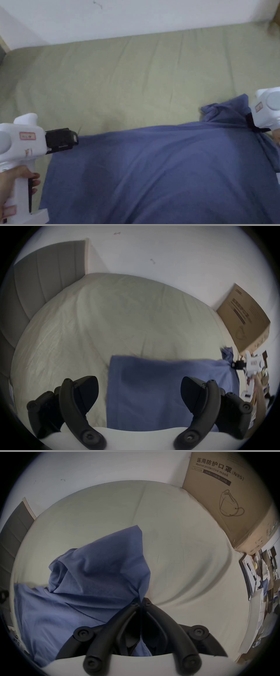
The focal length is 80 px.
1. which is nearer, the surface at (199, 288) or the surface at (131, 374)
surface at (131, 374)
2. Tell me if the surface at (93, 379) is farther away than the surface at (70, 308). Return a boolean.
false
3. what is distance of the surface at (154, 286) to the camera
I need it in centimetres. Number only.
48.9
